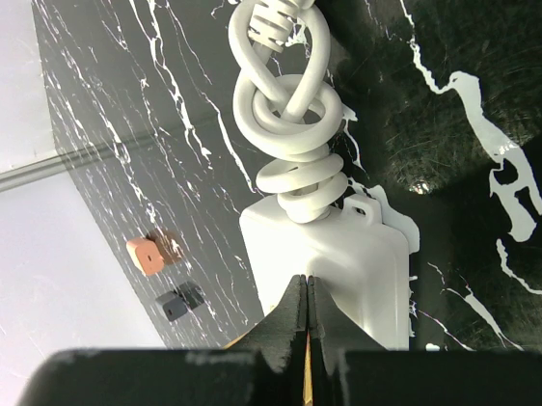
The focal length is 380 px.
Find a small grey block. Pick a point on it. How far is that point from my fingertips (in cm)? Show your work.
Where the fingertips would meet: at (308, 284), depth ~ 14.9 cm
Small grey block: at (170, 303), depth ~ 49.4 cm
Ahead = object depth - fingertip depth = 49.4 - 14.9 = 34.5 cm
Right of the fingertips ~ -18.5 cm
Down from the fingertips ~ 6.9 cm
Straight-line distance = sqrt(ahead**2 + right**2 + down**2) = sqrt(34.5**2 + (-18.5)**2 + 6.9**2) = 39.8 cm
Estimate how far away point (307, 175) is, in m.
0.13
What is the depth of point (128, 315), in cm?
88.3
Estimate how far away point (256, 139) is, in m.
0.13
